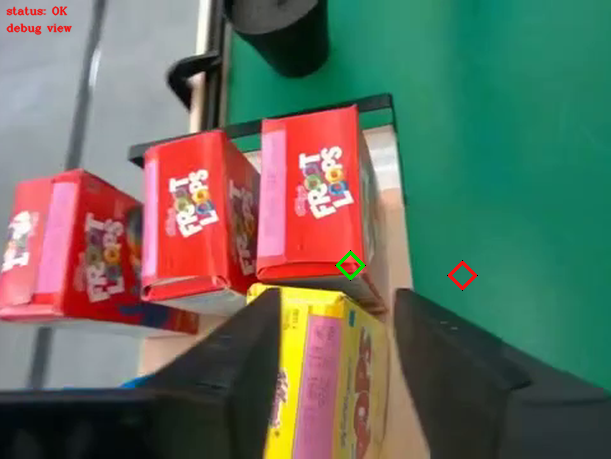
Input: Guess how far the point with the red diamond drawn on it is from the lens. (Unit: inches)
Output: 15.5 inches.
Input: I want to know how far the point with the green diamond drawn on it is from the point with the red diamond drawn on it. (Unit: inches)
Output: 10.9 inches.
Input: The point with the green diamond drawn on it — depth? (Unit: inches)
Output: 6.0 inches.
